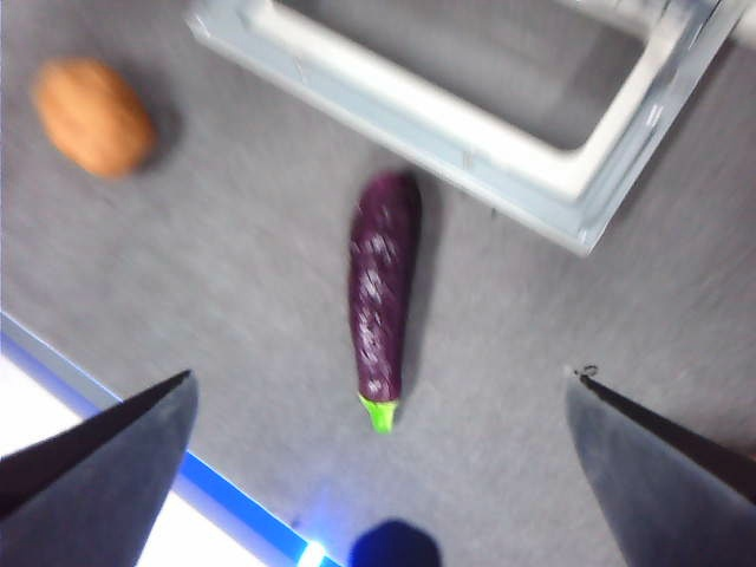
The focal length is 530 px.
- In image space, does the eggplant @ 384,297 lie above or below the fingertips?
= above
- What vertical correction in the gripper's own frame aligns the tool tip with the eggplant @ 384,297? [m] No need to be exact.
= down 0.05
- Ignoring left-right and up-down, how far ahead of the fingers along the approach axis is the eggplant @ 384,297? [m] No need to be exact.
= 0.18
